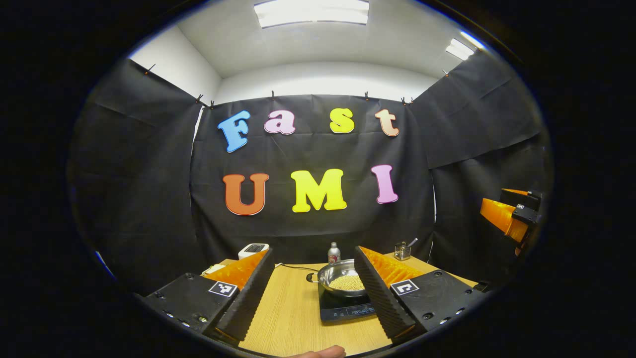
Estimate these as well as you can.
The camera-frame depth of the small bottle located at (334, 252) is 684 millimetres.
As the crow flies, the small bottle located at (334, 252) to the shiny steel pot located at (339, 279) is 200 millimetres.
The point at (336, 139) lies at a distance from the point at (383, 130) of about 401 millimetres.
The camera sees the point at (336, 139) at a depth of 1124 millimetres.
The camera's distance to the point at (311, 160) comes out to 1073 millimetres.
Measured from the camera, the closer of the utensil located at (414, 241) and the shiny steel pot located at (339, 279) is the shiny steel pot.
